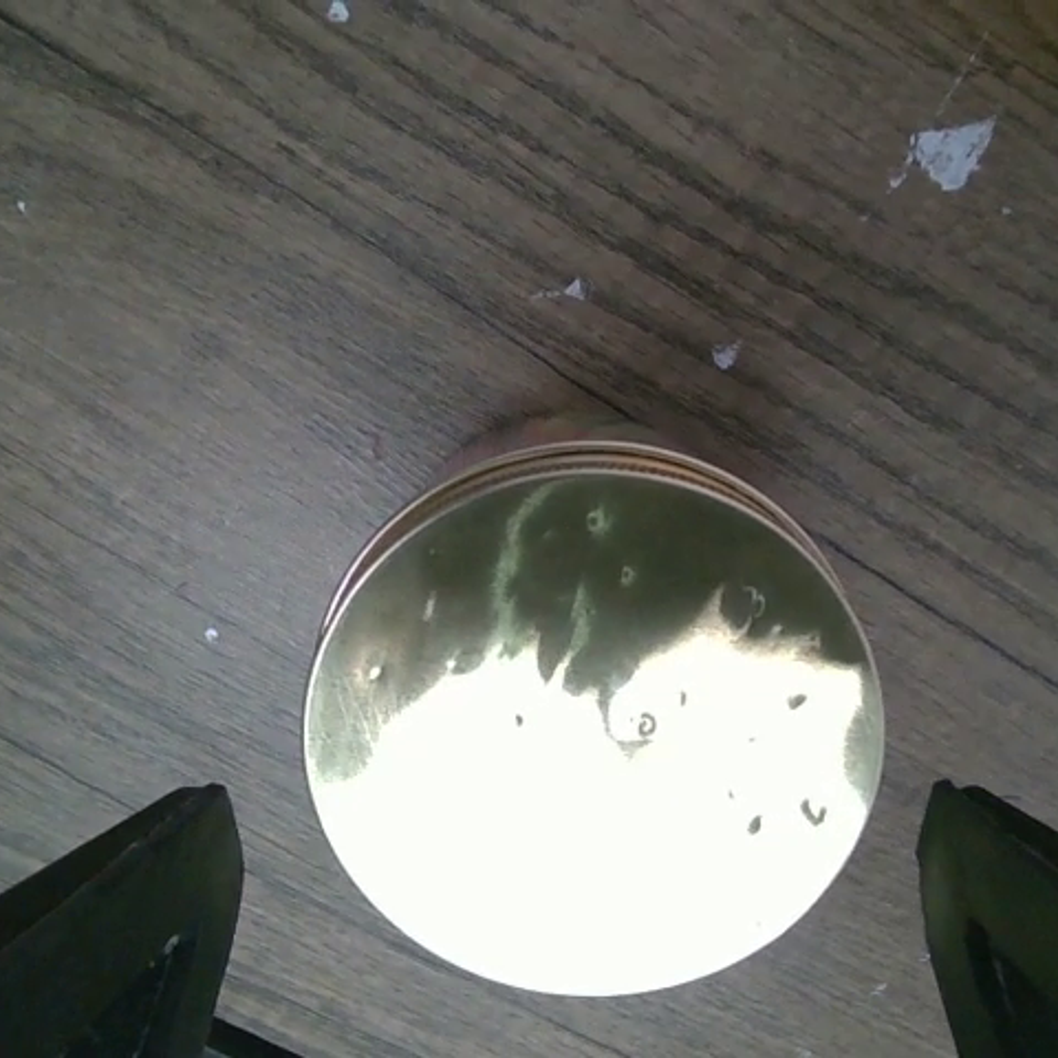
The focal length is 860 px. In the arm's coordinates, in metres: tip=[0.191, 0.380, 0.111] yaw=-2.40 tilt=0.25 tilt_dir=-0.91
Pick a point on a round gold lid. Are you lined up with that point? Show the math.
Round gold lid: pixel (596, 704)
Where the gripper would land: (573, 739)
Gap right in the picture ≈ 0.003 m
Gap up in the picture ≈ 0.005 m
Picture right, in the arm's axes = (cos(yaw), sin(yaw)) = (cos(-2.40), sin(-2.40)) = (-0.737, -0.675)
Picture up, in the arm's axes = (-sin(yaw), cos(yaw)) = (0.675, -0.737)
Move = gap right × picture right + gap up × picture up = 0.003 × (-0.737, -0.675) + 0.005 × (0.675, -0.737) = (0.001, -0.006) m
Target = tip + move = (0.191, 0.380) + (0.001, -0.006) = (0.192, 0.374) m
Length of the move = √(0.001² + (-0.006)²) = 0.006 m
Lined up (within 0.02 m)? 0.006 < 0.02, so yes
